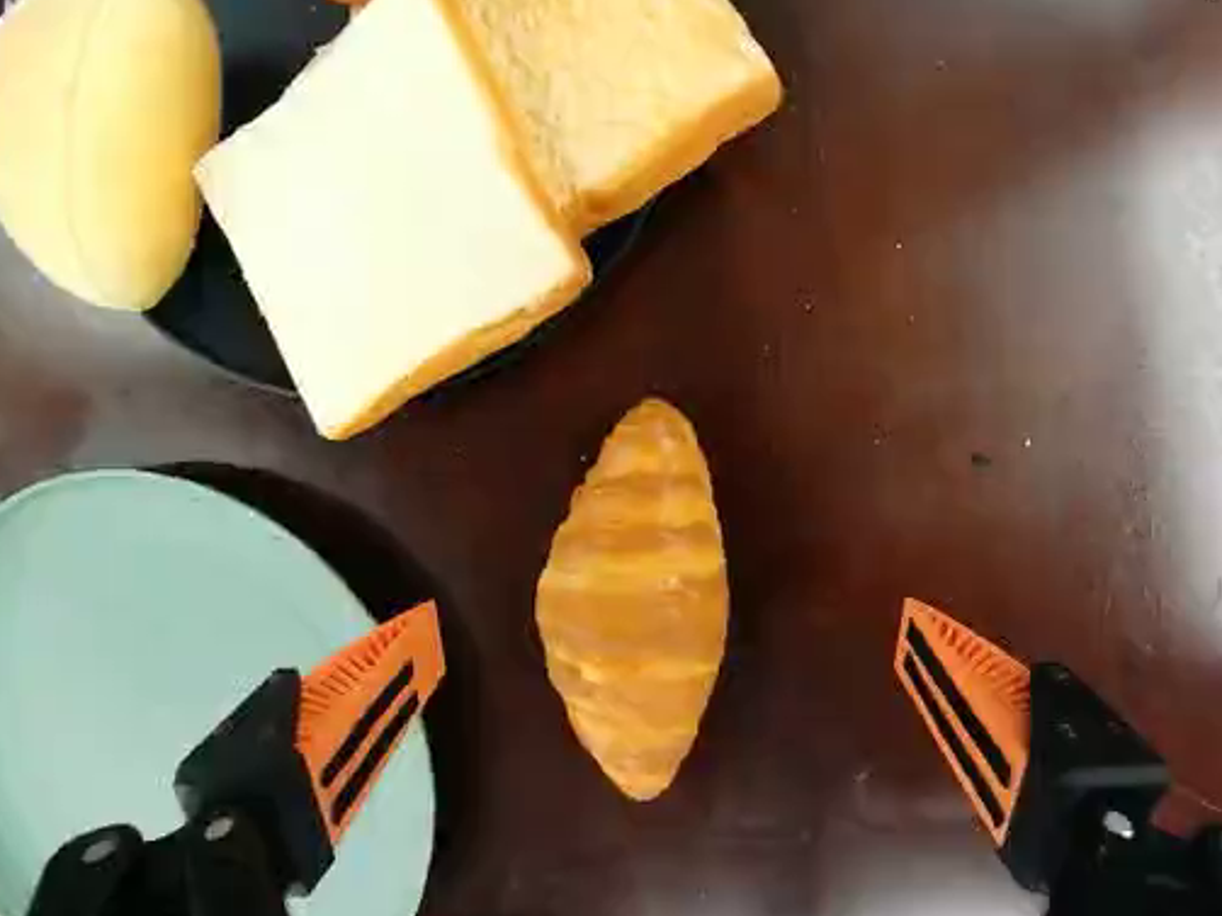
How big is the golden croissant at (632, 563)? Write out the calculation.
Actual size ≈ 13.8 cm
Edge pixels: (632, 411), (632, 798)
Apparent size = 798 - 411 = 387 px
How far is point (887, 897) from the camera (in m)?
0.23
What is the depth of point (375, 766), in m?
0.14
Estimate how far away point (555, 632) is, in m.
0.20
